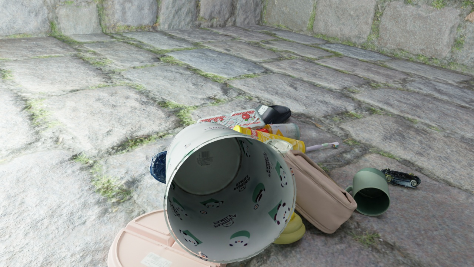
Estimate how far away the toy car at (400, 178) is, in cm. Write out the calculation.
Edge pixels: (381, 171), (420, 179)
True size parallel to the image plane: about 11.3 cm
Apparent size = sqrt((420 - 381)^2 + (179 - 171)^2) = 40 px
Focal length: about 340 px
Depth = focal length * true size / apparent size = 340 * 11.3 / 40 = 96.1 cm
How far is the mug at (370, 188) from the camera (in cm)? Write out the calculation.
Edge pixels: (367, 167), (367, 215)
True size parallel to the image plane: about 12.0 cm
Apparent size = 215 - 167 = 48 px
Depth = focal length * true size / apparent size = 340 * 12.0 / 48 = 85.0 cm
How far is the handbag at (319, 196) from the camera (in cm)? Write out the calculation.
Edge pixels: (282, 153), (351, 215)
True size parallel to the image plane: about 22.5 cm
Apparent size = sqrt((351 - 282)^2 + (215 - 153)^2) = 93 px
Depth = focal length * true size / apparent size = 340 * 22.5 / 93 = 82.3 cm
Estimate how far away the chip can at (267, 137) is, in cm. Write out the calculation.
Edge pixels: (232, 128), (305, 147)
True size parallel to the image plane: about 21.4 cm
Apparent size = sqrt((305 - 232)^2 + (147 - 128)^2) = 75 px
Depth = focal length * true size / apparent size = 340 * 21.4 / 75 = 97.0 cm
